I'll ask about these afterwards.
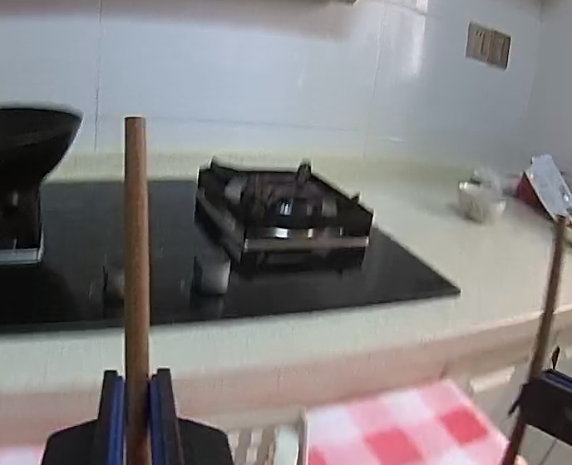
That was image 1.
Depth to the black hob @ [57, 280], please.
517 millimetres
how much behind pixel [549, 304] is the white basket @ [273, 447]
141 millimetres
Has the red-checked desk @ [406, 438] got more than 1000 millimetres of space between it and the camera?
no
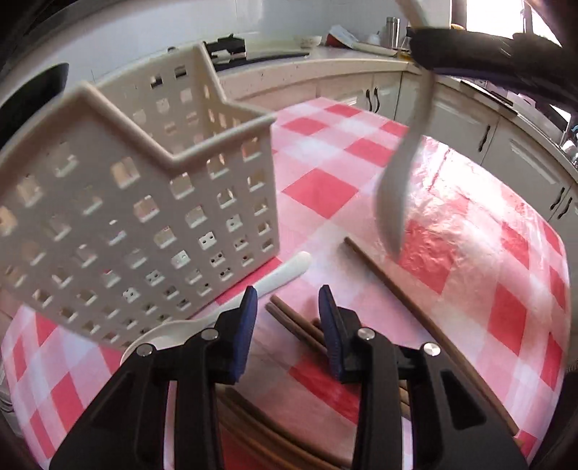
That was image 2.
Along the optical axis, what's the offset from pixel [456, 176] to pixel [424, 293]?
-92 millimetres
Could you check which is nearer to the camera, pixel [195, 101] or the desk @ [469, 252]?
pixel [195, 101]
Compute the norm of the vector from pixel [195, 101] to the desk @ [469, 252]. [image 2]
260 millimetres
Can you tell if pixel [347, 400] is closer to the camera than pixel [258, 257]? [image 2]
yes
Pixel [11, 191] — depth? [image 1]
526 millimetres
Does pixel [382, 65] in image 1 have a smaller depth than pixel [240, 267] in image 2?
no
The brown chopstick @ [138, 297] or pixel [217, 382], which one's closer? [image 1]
the brown chopstick @ [138, 297]
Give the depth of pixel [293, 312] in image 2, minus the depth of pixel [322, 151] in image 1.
-990 millimetres
